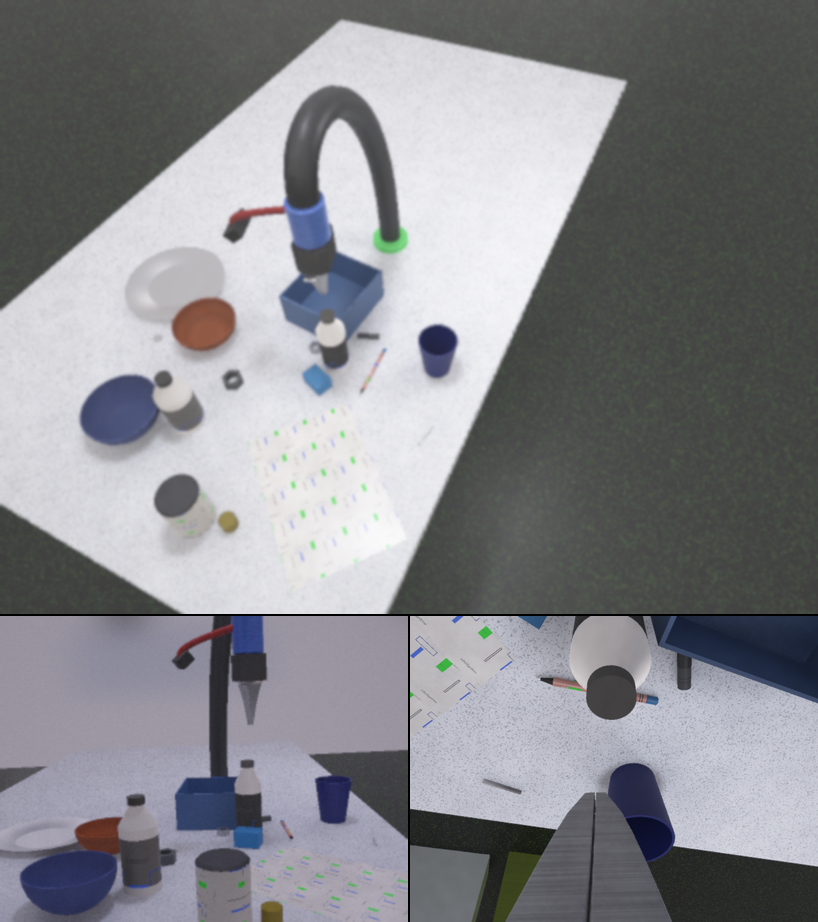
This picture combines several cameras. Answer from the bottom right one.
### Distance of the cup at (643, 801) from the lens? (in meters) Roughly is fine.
Close to 0.41 meters.

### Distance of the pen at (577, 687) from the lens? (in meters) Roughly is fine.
Close to 0.40 meters.

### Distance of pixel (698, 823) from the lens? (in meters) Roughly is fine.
Close to 0.55 meters.

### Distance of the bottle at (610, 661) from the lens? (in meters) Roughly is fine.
Close to 0.24 meters.

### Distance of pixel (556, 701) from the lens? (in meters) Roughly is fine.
Close to 0.42 meters.

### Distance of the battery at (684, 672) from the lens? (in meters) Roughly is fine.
Close to 0.38 meters.

